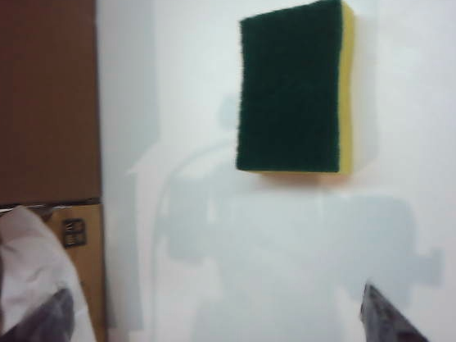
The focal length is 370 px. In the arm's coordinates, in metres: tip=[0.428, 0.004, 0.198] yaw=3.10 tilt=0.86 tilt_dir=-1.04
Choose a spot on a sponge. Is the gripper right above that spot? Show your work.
Sponge: at (296, 48)
Where the gripper would land: (379, 237)
Gap right in the image ≈ -0.039 m
Gap up in the image ≈ 0.116 m
Image right, in the arm's axes = (cos(yaw), sin(yaw)) = (cos(3.10), sin(3.10)) = (-0.999, 0.042)
Image up, in the arm's axes = (-sin(yaw), cos(yaw)) = (-0.042, -0.999)
Move = gap right × image right + gap up × image up = -0.039 × (-0.999, 0.042) + 0.116 × (-0.042, -0.999) = (0.034, -0.118) m
Target = tip + move = (0.428, 0.004) + (0.034, -0.118) = (0.462, -0.114) m
Distance to move = √(0.034² + (-0.118)²) = 0.123 m
Lined up (within 0.02 m)? 0.123 ≥ 0.02, so no
